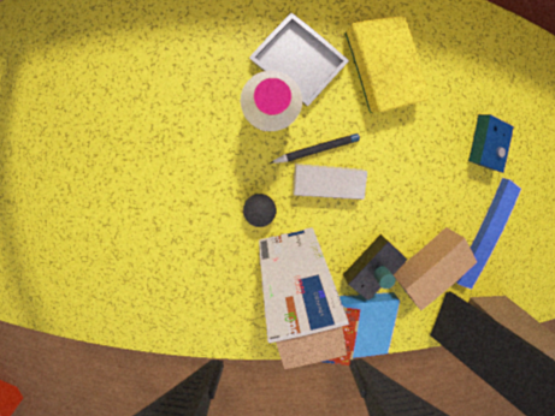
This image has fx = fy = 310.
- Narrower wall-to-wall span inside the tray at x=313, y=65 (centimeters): 6.6
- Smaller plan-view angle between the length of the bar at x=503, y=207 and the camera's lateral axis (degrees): 67
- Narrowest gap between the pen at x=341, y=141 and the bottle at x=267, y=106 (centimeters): 2.9
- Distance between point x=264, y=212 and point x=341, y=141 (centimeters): 12.3
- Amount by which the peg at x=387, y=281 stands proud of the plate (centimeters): 2.4
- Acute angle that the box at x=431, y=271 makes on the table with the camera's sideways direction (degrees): 40
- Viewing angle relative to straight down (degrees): 15
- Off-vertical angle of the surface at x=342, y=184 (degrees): 90
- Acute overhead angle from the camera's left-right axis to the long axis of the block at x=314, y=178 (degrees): 4
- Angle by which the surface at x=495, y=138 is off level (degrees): 0
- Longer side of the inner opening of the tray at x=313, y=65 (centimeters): 7.9
